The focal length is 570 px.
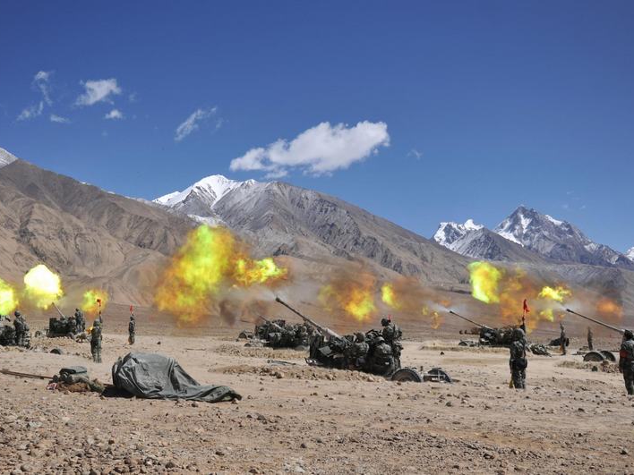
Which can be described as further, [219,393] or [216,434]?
[219,393]

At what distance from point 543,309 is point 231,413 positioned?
69.5 metres

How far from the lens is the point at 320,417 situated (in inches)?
548

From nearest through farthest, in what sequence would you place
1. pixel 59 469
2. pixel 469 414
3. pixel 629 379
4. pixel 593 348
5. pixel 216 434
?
pixel 59 469 → pixel 216 434 → pixel 469 414 → pixel 629 379 → pixel 593 348

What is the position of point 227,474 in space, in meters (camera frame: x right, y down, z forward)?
(-1.35, 3.58, 8.61)

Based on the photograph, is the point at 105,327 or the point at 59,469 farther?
the point at 105,327

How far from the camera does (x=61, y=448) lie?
376 inches

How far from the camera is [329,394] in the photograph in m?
18.1

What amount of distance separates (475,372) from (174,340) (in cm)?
2851

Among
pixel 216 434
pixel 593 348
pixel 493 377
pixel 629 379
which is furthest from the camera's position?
pixel 593 348

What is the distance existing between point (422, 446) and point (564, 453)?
266 cm

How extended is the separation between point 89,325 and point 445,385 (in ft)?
186

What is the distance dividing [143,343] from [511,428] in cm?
3362

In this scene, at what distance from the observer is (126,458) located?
29.5 feet

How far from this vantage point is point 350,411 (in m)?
14.9

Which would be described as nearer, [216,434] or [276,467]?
[276,467]

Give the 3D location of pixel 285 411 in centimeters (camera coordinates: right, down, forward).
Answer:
(-81, 445, 1456)

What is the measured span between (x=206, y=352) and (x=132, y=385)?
65.8ft

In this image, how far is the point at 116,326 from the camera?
6597 centimetres

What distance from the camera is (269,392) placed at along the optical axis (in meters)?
18.2

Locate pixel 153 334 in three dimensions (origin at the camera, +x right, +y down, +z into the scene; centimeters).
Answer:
(-1668, 989, 5840)

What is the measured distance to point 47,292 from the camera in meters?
60.5

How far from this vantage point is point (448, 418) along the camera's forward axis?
46.4 feet
